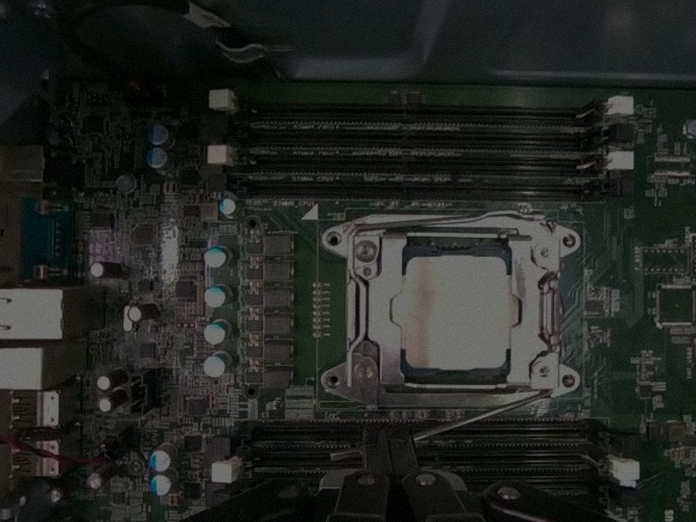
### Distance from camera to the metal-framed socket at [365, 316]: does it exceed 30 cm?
nope

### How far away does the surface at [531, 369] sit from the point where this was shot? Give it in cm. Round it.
18 cm

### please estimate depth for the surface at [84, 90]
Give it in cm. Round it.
19 cm

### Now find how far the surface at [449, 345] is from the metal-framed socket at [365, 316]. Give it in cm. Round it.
3 cm

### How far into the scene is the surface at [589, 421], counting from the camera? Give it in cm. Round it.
19 cm

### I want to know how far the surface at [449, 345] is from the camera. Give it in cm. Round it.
18 cm

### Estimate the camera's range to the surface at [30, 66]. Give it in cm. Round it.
14 cm

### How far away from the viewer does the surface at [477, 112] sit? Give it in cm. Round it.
19 cm

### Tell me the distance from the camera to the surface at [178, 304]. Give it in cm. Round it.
19 cm

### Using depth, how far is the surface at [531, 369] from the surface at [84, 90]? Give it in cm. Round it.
21 cm

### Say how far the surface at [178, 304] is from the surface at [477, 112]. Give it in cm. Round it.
14 cm

